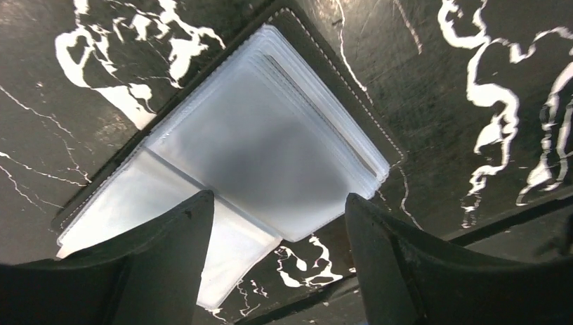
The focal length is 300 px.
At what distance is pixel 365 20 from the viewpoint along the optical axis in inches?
4.69

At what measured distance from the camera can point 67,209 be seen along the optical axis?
150mm

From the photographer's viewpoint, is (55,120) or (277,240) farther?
(277,240)

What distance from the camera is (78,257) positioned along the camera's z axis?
71mm

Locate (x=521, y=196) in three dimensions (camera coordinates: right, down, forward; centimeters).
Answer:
(15.9, 2.3, 20.5)

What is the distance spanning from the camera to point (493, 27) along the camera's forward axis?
5.11 inches

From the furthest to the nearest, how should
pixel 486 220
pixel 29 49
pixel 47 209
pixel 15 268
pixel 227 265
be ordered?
pixel 486 220
pixel 227 265
pixel 47 209
pixel 29 49
pixel 15 268

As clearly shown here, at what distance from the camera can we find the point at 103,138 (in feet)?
0.428

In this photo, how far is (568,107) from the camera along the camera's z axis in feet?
0.538

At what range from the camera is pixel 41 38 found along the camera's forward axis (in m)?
0.104

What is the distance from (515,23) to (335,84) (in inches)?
3.20

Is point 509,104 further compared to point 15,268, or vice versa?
point 509,104

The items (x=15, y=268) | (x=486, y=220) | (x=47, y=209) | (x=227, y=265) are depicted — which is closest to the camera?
(x=15, y=268)

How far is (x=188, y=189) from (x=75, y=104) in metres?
0.058

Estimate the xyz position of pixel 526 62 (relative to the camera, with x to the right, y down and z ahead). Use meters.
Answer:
(0.113, -0.047, 0.143)

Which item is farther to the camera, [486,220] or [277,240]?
[486,220]

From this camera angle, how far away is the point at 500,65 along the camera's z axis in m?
0.141

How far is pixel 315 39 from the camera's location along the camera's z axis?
0.121 m

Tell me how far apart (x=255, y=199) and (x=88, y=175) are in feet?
0.263

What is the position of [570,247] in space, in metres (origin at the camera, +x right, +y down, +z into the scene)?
(0.238, 0.071, 0.254)

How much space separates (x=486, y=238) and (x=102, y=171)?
0.855 feet

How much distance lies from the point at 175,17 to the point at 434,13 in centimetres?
10.1

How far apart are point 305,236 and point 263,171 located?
58 millimetres
